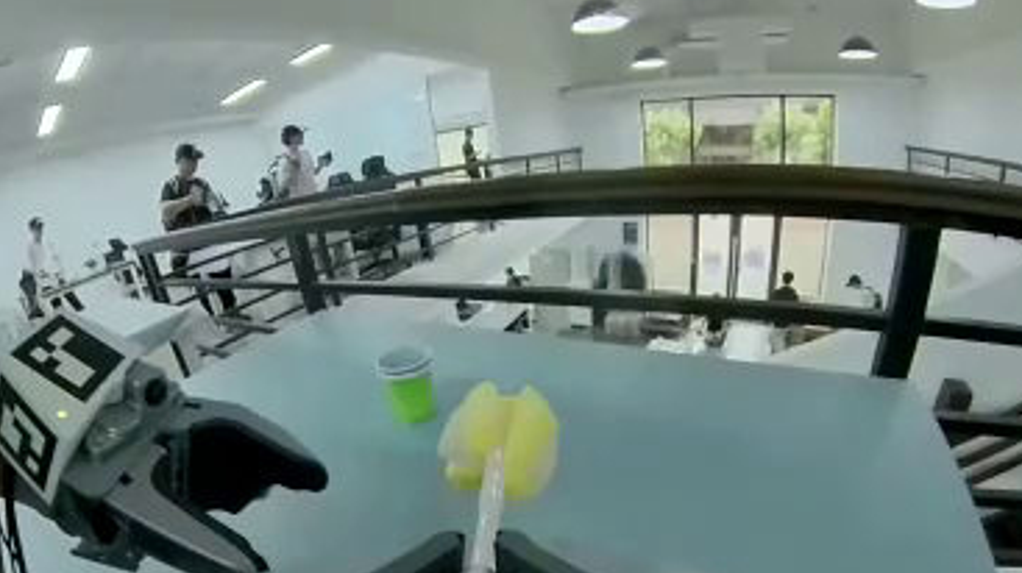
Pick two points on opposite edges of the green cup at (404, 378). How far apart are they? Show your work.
True size: about 10.0 cm
Edge pixels: (401, 346), (410, 420)
Apparent size = sqrt((410 - 401)^2 + (420 - 346)^2) = 75 px
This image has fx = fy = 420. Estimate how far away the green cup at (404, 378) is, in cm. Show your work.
Distance from the camera = focal length * true size / apparent size = 420 * 10.0 / 75 = 56.0 cm
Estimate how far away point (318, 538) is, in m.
0.380
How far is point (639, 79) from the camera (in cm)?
567.7
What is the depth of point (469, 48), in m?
4.447
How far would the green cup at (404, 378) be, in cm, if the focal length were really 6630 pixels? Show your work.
Distance from the camera = focal length * true size / apparent size = 6630 * 10.0 / 75 = 884.0 cm
